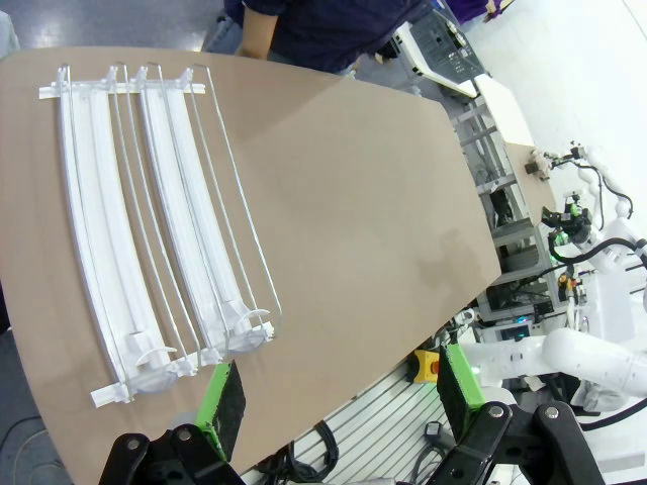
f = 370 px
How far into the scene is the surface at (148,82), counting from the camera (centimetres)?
Its depth is about 43.1 cm.
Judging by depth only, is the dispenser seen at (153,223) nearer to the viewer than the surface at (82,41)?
Yes
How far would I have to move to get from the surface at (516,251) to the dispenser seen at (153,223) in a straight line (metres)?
~2.725 m
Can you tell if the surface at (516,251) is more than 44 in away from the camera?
Yes
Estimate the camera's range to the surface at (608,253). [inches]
About 31.8 in.
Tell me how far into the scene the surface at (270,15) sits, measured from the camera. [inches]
Roughly 23.1 in from the viewpoint.
